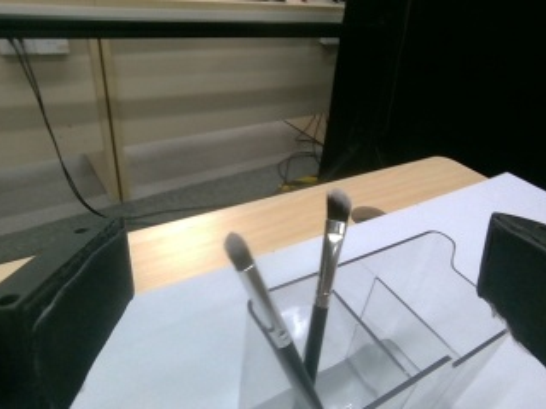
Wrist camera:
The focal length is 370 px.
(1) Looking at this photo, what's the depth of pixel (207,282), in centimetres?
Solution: 29.5 cm.
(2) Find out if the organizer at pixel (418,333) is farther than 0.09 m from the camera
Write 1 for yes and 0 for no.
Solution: 1
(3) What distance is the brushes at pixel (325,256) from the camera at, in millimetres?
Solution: 169 mm.
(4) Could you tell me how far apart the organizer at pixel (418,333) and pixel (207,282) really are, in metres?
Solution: 0.166 m.
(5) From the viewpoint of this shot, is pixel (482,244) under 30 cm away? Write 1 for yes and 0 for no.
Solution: 0
